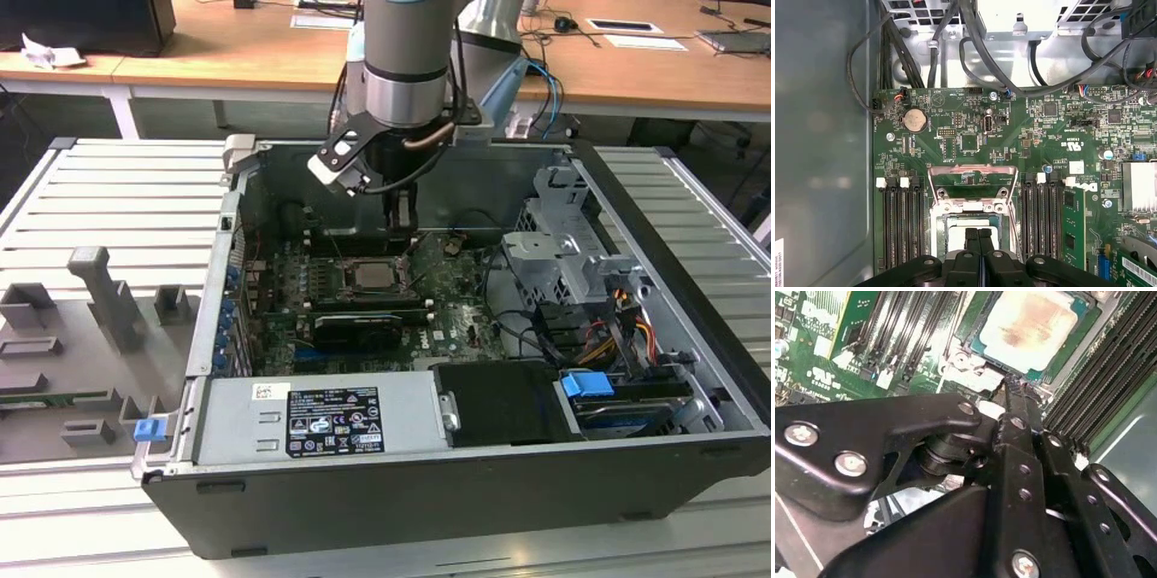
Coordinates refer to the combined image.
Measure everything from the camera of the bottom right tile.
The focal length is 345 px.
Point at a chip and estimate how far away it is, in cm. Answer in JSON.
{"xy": [1031, 319], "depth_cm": 18.3}
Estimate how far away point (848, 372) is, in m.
0.207
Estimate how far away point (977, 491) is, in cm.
8.5
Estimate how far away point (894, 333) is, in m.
0.191
